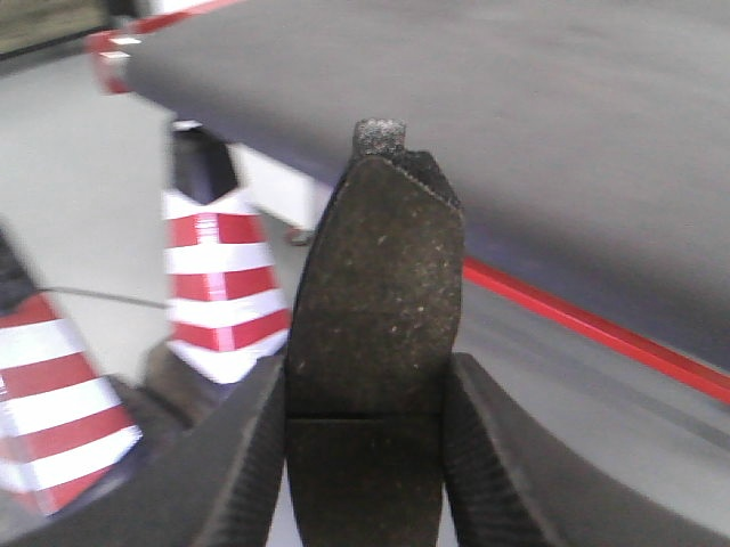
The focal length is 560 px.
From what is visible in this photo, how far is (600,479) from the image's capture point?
0.074 meters

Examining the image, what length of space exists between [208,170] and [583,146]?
0.608 m

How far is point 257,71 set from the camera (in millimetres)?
758

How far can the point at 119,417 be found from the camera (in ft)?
3.478

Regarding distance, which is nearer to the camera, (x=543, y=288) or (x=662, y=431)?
(x=543, y=288)

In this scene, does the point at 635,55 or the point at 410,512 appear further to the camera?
the point at 635,55

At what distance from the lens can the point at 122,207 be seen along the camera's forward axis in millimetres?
1923

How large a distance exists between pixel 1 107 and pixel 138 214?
1077 millimetres

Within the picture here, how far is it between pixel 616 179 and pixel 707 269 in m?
0.136

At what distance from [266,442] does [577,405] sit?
4.749ft

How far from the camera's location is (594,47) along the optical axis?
82.3 centimetres

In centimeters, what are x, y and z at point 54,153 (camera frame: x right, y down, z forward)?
(-118.4, -39.6, 216.8)

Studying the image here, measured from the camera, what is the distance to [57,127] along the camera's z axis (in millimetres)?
2322

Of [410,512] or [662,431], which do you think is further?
[662,431]

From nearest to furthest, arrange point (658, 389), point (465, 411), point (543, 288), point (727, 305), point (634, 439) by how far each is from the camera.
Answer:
point (465, 411), point (727, 305), point (543, 288), point (634, 439), point (658, 389)

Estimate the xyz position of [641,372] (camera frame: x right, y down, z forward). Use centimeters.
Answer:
(72.3, 30.2, 148.3)

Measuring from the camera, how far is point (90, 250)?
68.80 inches

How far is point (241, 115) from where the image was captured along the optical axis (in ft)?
2.341

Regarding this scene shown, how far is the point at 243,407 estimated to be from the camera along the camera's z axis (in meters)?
0.098

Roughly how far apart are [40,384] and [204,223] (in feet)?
1.190

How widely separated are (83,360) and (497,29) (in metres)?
0.858

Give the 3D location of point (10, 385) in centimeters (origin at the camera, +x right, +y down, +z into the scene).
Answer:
(-53.4, 19.6, 85.8)

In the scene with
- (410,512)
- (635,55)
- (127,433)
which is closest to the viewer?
(410,512)
